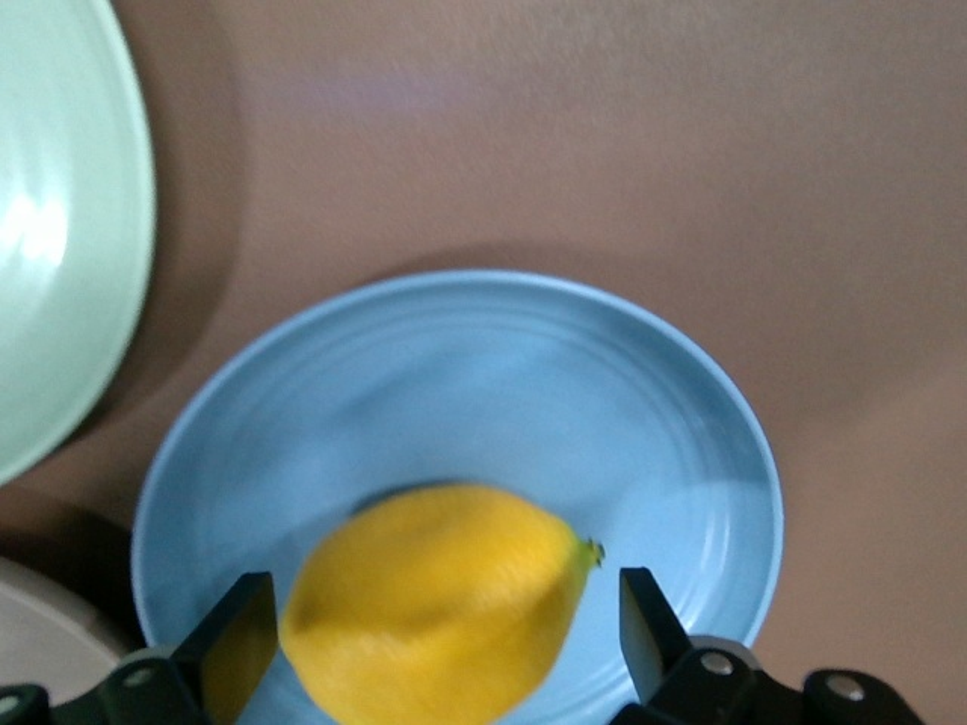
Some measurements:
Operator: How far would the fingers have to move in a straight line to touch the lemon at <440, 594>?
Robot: It's 0.8 cm.
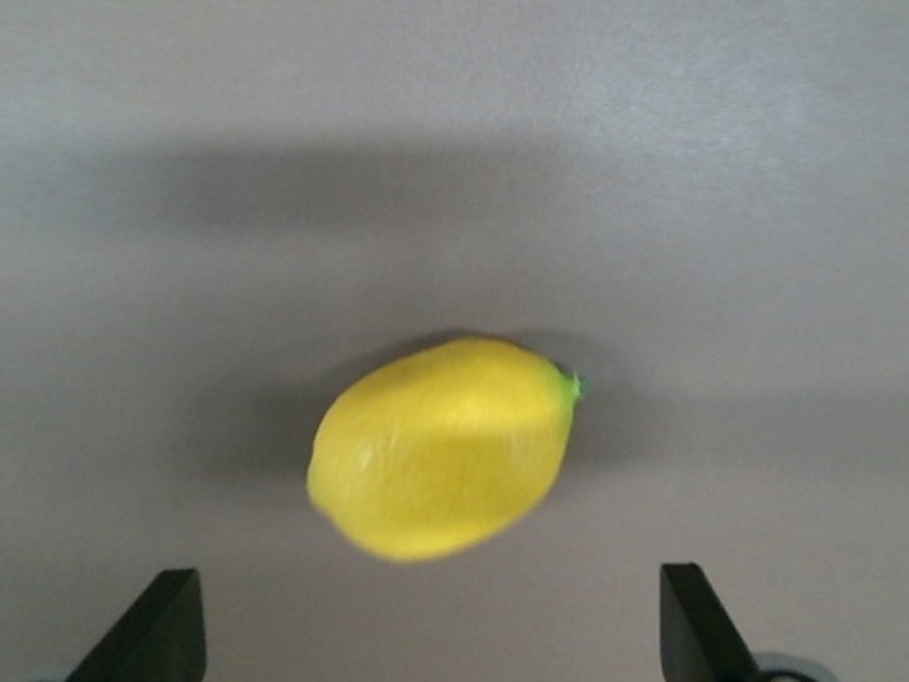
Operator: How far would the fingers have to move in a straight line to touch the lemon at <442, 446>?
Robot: It's 7.3 cm.
